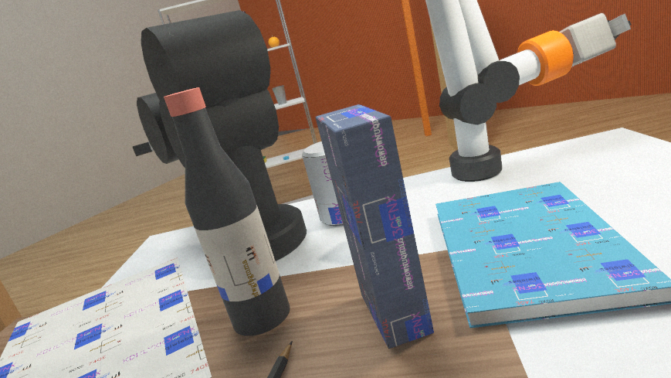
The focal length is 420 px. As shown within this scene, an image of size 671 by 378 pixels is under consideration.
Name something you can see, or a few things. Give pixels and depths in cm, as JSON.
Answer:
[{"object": "box", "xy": [377, 219], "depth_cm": 30.7}, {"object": "bottle", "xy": [227, 222], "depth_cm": 36.5}, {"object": "book", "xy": [543, 258], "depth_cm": 38.0}]

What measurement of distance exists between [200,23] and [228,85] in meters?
0.072

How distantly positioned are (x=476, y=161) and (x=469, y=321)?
31.6 cm

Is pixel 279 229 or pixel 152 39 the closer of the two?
pixel 152 39

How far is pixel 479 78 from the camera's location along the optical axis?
0.593 metres

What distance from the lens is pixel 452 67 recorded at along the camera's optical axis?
0.584m

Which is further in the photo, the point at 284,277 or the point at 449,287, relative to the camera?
the point at 284,277

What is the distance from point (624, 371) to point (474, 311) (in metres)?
0.101

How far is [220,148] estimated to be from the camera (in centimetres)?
37.2

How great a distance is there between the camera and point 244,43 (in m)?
0.471

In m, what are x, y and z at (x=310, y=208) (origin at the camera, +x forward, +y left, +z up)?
(0.688, 0.042, -0.032)

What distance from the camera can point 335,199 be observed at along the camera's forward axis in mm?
578

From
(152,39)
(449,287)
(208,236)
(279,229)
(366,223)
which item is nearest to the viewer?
(366,223)

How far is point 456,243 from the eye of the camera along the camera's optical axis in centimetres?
44.1

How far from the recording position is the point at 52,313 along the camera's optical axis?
550mm

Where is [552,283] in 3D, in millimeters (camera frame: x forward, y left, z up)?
(346, -178, -77)

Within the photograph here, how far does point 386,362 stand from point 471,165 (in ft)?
1.206

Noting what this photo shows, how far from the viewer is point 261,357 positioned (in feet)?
1.217
